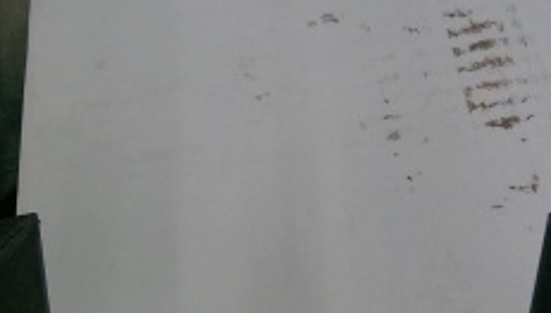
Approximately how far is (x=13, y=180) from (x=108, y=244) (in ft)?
0.920

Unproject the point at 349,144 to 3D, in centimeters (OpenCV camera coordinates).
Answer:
(3.5, -0.5, 25.6)

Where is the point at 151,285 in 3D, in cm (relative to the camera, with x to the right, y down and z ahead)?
(-5.6, 5.8, 22.5)

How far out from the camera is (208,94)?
265mm

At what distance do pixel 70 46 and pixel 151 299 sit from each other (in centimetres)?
14.3

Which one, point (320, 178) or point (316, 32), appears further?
point (316, 32)

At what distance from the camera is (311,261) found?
23.2 cm

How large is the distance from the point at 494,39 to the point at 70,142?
22.3cm

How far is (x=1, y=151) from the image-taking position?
438 mm

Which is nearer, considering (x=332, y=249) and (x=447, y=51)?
(x=332, y=249)

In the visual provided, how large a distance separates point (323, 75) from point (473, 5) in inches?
3.61

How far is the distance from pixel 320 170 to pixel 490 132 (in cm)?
8.5

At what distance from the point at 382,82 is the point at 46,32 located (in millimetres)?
180

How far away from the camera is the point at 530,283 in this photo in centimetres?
23.0

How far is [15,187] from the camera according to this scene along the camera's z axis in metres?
0.465

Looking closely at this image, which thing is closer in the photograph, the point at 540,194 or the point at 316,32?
the point at 540,194

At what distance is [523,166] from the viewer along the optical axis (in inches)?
9.96

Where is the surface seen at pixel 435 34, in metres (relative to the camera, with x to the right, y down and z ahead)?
(0.083, -0.063, 0.282)

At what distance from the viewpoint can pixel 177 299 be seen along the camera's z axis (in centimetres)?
22.3

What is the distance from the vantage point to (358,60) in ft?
0.902

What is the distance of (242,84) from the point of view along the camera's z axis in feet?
0.879
